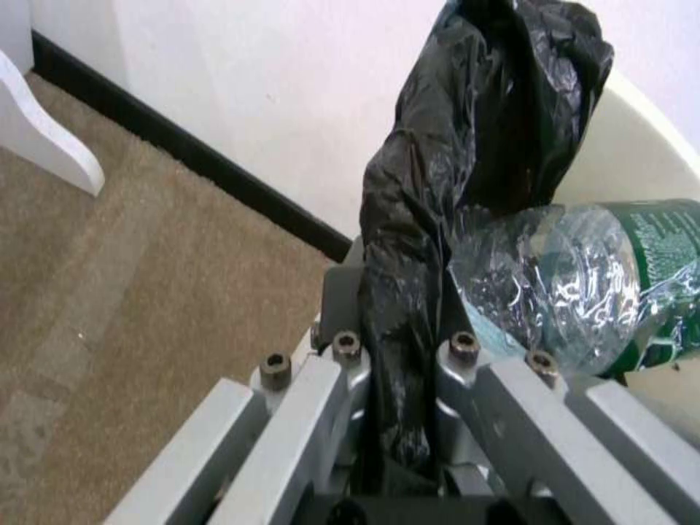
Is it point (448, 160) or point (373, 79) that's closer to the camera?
point (448, 160)
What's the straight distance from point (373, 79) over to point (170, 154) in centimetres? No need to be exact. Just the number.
34
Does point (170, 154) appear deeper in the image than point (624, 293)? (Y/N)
Y
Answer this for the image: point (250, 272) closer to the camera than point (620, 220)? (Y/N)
N
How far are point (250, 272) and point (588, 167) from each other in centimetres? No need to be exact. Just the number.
49
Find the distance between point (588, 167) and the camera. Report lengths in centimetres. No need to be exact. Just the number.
20
